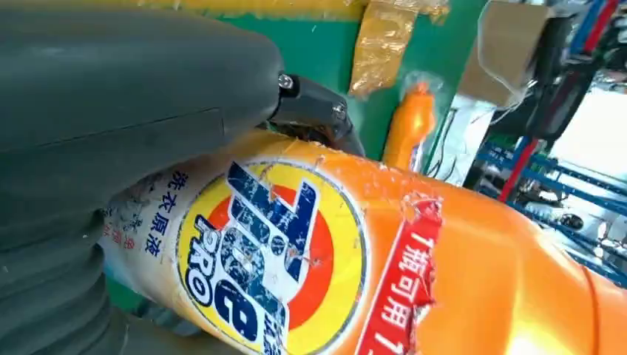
Q1. Pixel (299, 69) is how far from the camera, in centimetres? Answer in a sentence.
A1. From the lens, pixel (299, 69) is about 37.1 cm away.

